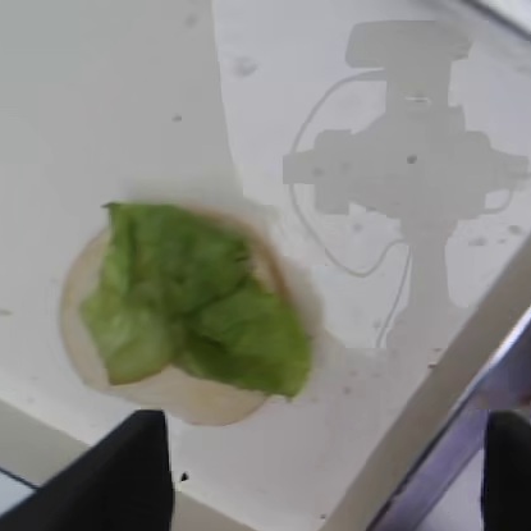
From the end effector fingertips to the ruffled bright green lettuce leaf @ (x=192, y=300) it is 4.4 inches.
